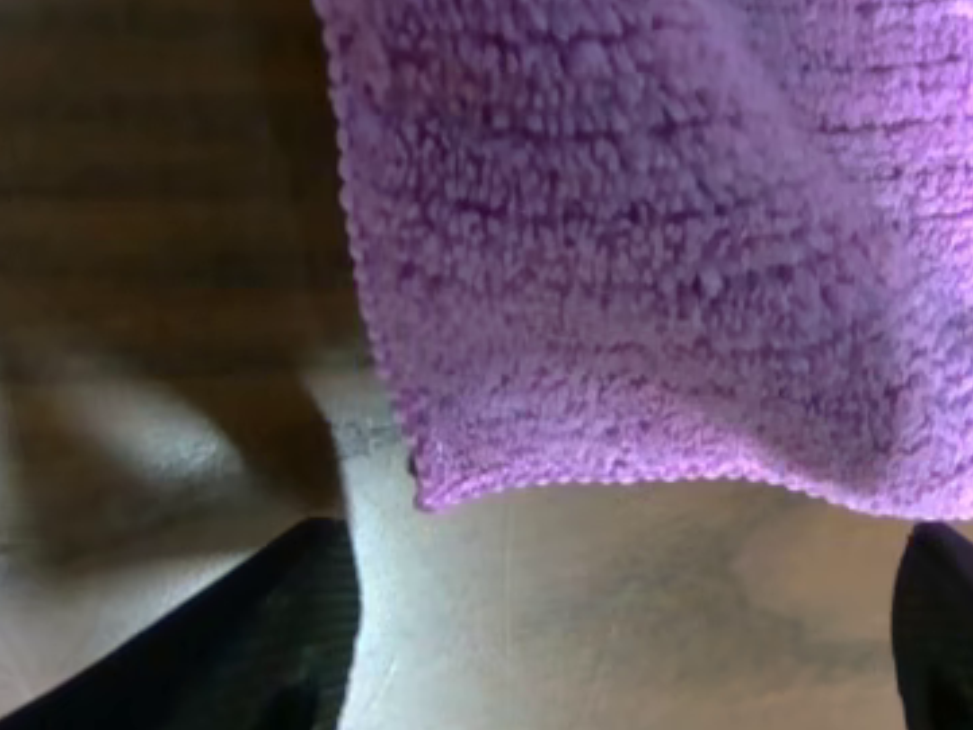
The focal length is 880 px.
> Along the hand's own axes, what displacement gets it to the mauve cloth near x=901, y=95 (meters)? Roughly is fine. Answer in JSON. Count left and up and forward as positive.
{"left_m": -0.04, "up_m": 0.04, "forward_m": 0.04}
